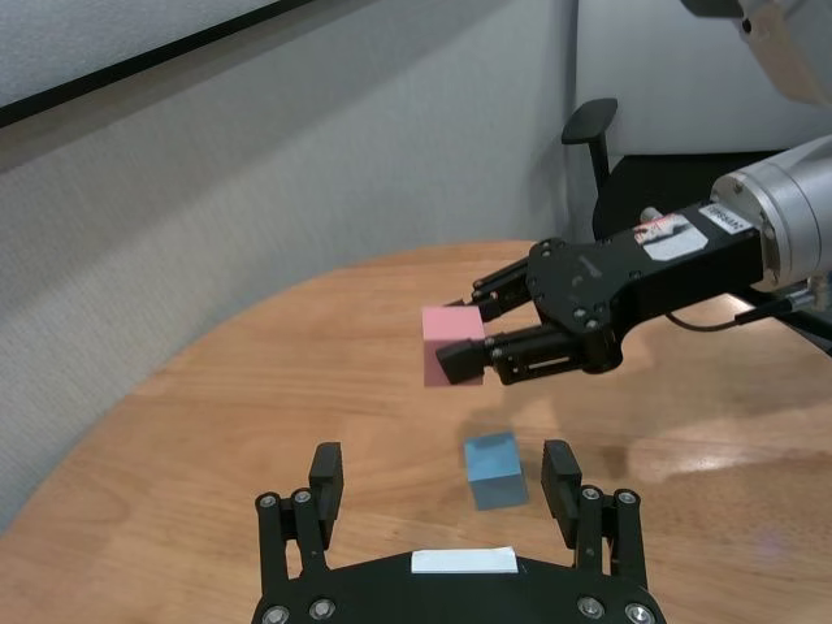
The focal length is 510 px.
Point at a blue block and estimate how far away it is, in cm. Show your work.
Location: (492, 460)
Endpoints: (489, 436), (501, 505)
Size in the image = sqrt((501 - 489)**2 + (505 - 436)**2) = 70 px
True size ~ 4.0 cm
Distance = focal length * true size / size in the image = 510 * 4.0 / 70 = 29.1 cm
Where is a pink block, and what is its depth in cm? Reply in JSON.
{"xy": [446, 325], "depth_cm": 25.3}
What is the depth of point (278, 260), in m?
0.608
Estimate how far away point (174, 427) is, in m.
0.428
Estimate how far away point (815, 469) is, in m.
0.267
